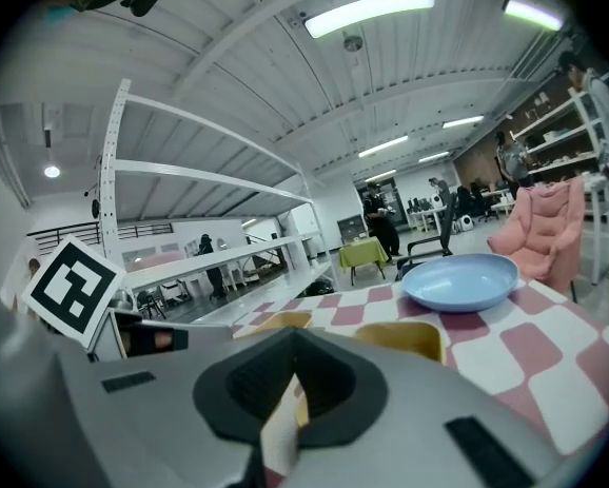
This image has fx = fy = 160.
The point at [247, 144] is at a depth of 1.1 metres.
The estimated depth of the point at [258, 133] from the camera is 2.3 metres.
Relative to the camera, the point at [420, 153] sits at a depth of 4.0 metres.
